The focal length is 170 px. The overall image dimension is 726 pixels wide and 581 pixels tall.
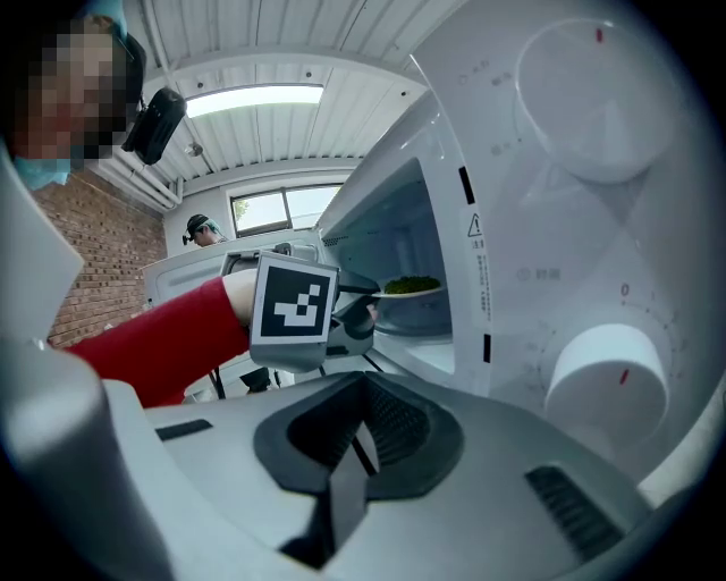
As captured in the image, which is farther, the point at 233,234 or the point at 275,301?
the point at 233,234

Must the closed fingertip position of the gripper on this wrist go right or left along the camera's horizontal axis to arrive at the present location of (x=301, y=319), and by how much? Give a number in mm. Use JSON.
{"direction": "left", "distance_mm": 32}

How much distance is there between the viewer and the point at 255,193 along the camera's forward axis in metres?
2.35

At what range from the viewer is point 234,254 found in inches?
6.59

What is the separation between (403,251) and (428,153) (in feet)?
1.26

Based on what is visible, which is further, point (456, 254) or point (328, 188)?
point (328, 188)

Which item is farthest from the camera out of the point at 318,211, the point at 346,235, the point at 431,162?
the point at 318,211

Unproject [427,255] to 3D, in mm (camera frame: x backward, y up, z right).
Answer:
(-439, 84, 175)

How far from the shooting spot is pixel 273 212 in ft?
8.14

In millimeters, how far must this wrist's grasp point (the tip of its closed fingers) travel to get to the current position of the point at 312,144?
2851

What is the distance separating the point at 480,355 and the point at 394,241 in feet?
1.28

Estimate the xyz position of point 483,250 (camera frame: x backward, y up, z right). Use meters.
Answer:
(-0.079, 0.020, 0.065)

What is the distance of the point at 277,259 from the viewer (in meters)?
0.09

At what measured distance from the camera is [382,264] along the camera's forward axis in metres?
0.44

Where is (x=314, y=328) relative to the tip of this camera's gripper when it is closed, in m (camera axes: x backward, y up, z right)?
(-0.004, 0.025, -0.024)

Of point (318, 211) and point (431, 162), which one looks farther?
point (318, 211)

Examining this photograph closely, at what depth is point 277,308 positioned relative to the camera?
3.75 inches

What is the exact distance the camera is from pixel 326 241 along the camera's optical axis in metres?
0.36

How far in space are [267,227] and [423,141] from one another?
2.96 m

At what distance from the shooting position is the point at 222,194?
2033 millimetres

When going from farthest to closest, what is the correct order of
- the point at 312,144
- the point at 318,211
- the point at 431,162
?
1. the point at 318,211
2. the point at 312,144
3. the point at 431,162

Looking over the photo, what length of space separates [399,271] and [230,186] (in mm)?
3026

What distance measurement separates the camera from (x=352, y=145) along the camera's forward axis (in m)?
2.16

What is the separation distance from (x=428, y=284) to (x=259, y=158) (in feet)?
9.75

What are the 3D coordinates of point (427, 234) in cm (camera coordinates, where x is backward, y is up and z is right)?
(-41.0, 13.4, 16.6)

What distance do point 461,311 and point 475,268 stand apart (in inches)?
1.22
